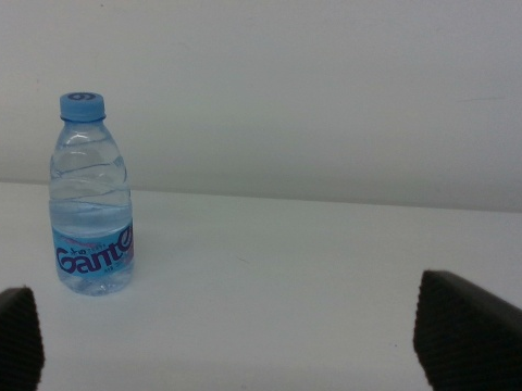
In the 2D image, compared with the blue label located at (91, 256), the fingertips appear lower.
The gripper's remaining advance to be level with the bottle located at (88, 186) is 10.5 inches.
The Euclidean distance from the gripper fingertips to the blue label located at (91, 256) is 12.1 inches.
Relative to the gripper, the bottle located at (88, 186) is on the left.
